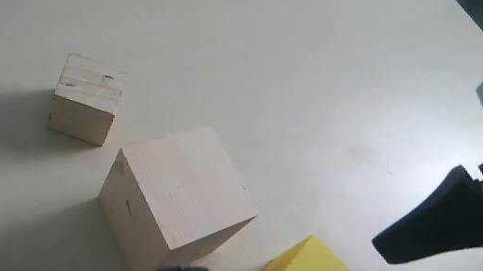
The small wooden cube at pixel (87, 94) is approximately 5 centimetres in width.
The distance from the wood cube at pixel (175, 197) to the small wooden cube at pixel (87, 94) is 12 centimetres.
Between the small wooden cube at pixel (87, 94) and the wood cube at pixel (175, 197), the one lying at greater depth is the small wooden cube.
